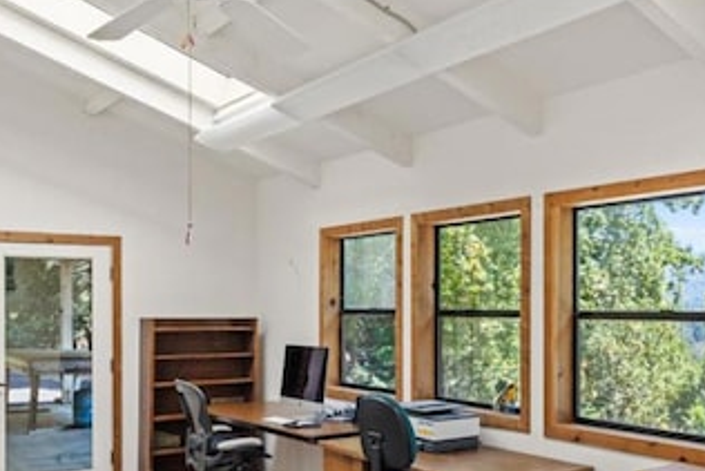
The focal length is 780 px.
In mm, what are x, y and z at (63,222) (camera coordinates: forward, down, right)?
(6191, -84, -2184)

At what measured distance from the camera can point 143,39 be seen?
5372 millimetres

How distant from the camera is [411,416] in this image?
176 inches

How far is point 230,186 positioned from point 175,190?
0.51m

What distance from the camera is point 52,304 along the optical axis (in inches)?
241

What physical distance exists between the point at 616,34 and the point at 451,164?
1.54m

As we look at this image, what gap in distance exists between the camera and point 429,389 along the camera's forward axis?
5073 millimetres

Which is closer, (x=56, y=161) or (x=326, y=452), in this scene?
(x=326, y=452)

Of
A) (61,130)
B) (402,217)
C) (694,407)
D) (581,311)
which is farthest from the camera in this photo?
(61,130)

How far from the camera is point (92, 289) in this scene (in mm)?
6265

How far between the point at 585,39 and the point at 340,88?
1.32 m

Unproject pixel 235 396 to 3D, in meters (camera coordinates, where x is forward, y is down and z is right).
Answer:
(6.77, 1.40, -1.00)

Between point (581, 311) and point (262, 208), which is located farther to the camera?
point (262, 208)

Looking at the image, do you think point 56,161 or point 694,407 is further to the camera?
point 56,161

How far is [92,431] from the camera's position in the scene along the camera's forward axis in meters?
6.17

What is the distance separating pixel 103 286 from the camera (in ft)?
20.7

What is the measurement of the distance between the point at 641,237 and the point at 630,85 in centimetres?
75

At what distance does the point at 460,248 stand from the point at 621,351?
1.39 metres

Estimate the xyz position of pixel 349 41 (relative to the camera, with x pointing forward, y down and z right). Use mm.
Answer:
(4160, -989, -7)

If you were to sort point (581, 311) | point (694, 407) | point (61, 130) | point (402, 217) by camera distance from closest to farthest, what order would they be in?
1. point (694, 407)
2. point (581, 311)
3. point (402, 217)
4. point (61, 130)

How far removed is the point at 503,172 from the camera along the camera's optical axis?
14.8 feet

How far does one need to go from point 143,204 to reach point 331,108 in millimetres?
2600

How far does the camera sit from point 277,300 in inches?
263
